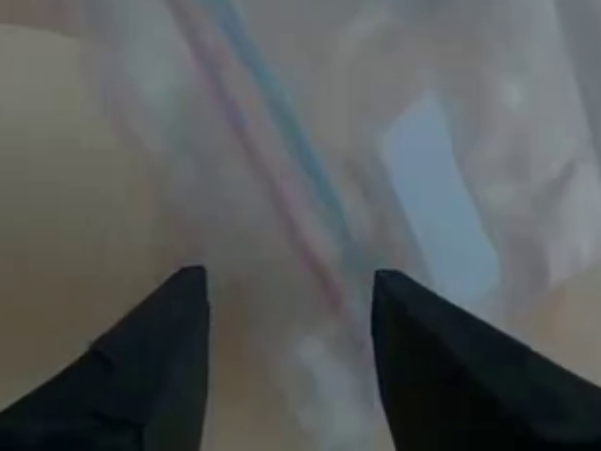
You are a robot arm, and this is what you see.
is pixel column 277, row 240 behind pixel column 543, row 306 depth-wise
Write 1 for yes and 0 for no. 0
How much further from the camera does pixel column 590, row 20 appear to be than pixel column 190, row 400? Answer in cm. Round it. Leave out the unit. 8
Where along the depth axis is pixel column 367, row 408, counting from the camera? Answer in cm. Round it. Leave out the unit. 14
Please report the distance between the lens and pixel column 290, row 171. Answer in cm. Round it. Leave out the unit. 13
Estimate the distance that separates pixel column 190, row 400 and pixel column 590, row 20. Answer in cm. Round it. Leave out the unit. 14
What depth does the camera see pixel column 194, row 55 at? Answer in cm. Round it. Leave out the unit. 12
